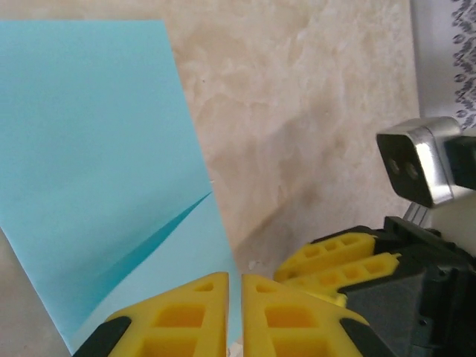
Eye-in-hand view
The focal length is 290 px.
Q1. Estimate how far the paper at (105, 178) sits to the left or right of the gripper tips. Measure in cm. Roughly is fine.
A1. Left: 6 cm

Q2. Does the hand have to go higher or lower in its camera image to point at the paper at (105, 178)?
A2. Up

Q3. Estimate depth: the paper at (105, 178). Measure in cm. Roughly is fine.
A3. 13 cm

